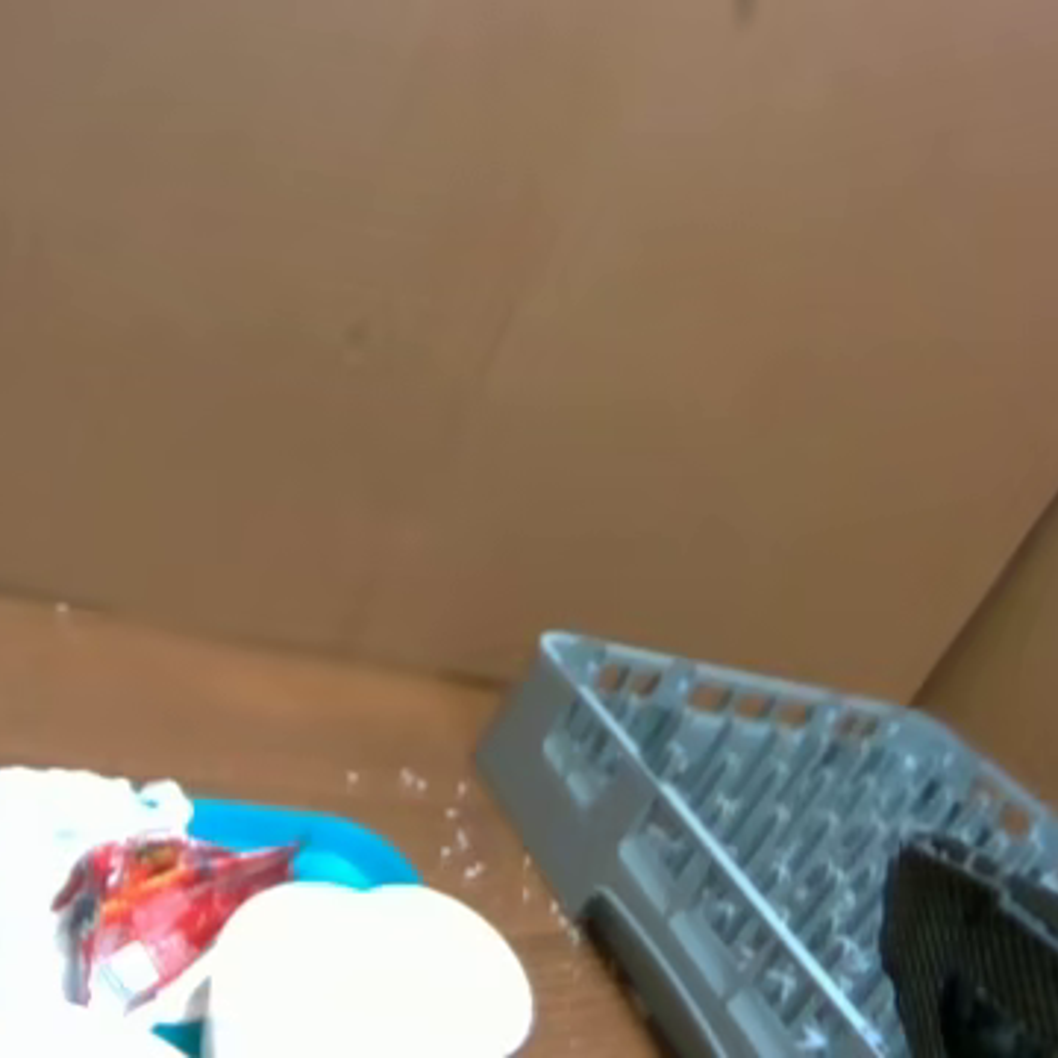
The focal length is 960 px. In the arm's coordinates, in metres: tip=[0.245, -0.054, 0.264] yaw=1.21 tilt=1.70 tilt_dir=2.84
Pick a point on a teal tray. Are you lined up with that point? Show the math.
Teal tray: at (348, 856)
Spot straight below the gripper: below the image
Gap right in the image ≈ 0.072 m
Gap up in the image ≈ 0.355 m
Image right, in the arm's axes = (cos(yaw), sin(yaw)) = (cos(1.21), sin(1.21)) = (0.353, 0.936)
Image up, in the arm's axes = (-sin(yaw), cos(yaw)) = (-0.936, 0.353)
Move = gap right * image right + gap up * image up = 0.072 * (0.353, 0.936) + 0.355 * (-0.936, 0.353) = (-0.307, 0.193) m
Target = tip + move = (0.245, -0.054) + (-0.307, 0.193) = (-0.062, 0.139) m
Distance to move = sqrt((-0.307)^2 + 0.193^2) = 0.363 m
Lined up (within 0.02 m)? 0.363 >= 0.02, so no
